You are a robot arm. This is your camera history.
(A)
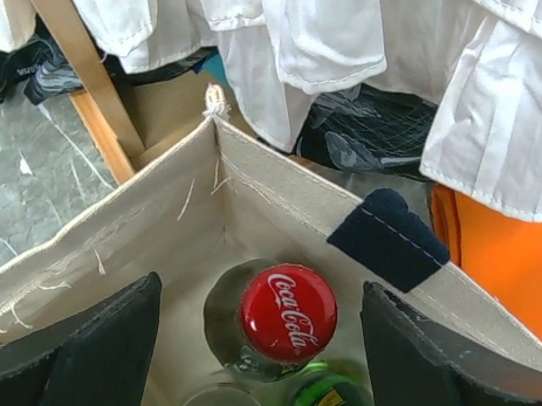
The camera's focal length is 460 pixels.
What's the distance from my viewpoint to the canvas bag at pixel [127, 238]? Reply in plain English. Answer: The camera sees the canvas bag at pixel [127, 238] at a depth of 183 mm.
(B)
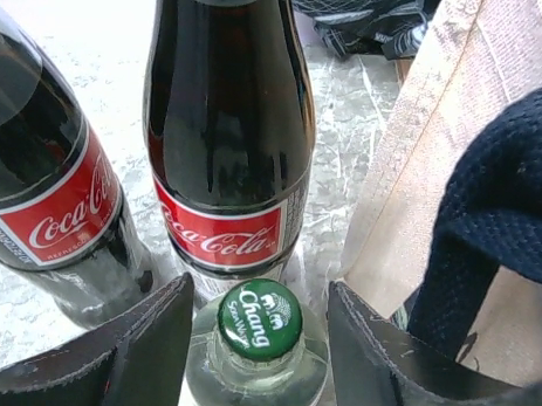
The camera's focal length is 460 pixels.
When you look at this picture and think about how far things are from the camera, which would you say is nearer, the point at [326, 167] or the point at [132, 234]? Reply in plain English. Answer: In the comparison between the point at [326, 167] and the point at [132, 234], the closer to the camera is the point at [132, 234].
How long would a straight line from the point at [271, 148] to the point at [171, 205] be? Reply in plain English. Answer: The point at [271, 148] and the point at [171, 205] sit about 47 mm from each other.
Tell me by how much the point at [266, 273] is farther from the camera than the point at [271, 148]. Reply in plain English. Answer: From the camera, the point at [266, 273] is more distant than the point at [271, 148] by 67 mm.
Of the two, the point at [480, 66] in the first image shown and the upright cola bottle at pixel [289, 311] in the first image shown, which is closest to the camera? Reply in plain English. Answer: Of the point at [480, 66] in the first image shown and the upright cola bottle at pixel [289, 311] in the first image shown, nearest the camera position is the upright cola bottle at pixel [289, 311] in the first image shown.
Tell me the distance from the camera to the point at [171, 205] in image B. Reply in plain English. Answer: The point at [171, 205] in image B sits 168 mm from the camera.
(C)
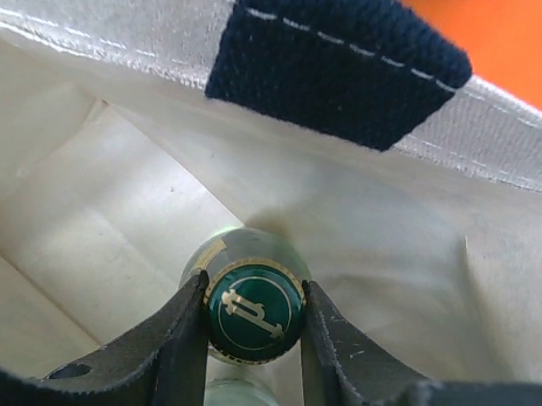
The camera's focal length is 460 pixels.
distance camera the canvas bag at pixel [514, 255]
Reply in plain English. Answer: The camera is separated from the canvas bag at pixel [514, 255] by 155 mm.
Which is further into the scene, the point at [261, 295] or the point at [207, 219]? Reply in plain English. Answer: Of the point at [261, 295] and the point at [207, 219], the one with the larger depth is the point at [207, 219].
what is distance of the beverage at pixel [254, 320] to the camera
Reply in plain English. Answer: The estimated depth of the beverage at pixel [254, 320] from the camera is 104 mm.
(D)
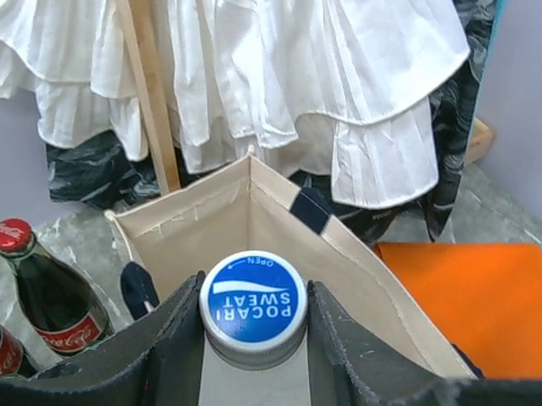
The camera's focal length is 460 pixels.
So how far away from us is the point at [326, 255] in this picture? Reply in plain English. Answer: The point at [326, 255] sits 411 mm from the camera.
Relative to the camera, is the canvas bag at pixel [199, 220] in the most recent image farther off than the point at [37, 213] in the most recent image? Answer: no
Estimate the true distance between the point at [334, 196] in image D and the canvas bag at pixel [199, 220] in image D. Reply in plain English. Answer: The point at [334, 196] in image D and the canvas bag at pixel [199, 220] in image D sit about 146 mm from each other.
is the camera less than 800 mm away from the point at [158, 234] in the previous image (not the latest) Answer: yes
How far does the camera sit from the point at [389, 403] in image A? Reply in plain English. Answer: The point at [389, 403] in image A is at a depth of 108 mm.
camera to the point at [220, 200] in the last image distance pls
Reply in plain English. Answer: The z-distance from the camera to the point at [220, 200] in the last image is 440 mm.
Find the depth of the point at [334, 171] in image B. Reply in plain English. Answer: The camera's distance to the point at [334, 171] in image B comes out to 376 mm.
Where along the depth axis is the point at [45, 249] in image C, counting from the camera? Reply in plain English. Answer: The camera sees the point at [45, 249] in image C at a depth of 299 mm.
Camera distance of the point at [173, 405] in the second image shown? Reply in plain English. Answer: The distance between the lens and the point at [173, 405] in the second image shown is 120 mm.
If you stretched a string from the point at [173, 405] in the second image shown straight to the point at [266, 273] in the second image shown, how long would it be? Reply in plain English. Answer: The segment joining the point at [173, 405] in the second image shown and the point at [266, 273] in the second image shown has a length of 95 mm.
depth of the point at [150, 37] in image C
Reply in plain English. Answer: The depth of the point at [150, 37] in image C is 79 mm.
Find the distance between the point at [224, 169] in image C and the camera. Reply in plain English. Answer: Measured from the camera, the point at [224, 169] in image C is 284 mm away.
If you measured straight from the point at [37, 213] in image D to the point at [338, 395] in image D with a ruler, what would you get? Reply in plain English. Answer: The vector from the point at [37, 213] in image D to the point at [338, 395] in image D has a length of 692 mm.
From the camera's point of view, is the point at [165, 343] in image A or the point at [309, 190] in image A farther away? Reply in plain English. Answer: Of the point at [309, 190] in image A and the point at [165, 343] in image A, the one sitting further away is the point at [165, 343] in image A.
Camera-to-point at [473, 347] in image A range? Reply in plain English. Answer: The distance from the camera to the point at [473, 347] in image A is 90 mm.
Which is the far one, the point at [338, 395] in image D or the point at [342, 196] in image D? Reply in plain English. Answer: Given the point at [338, 395] in image D and the point at [342, 196] in image D, the farther one from the lens is the point at [342, 196] in image D.
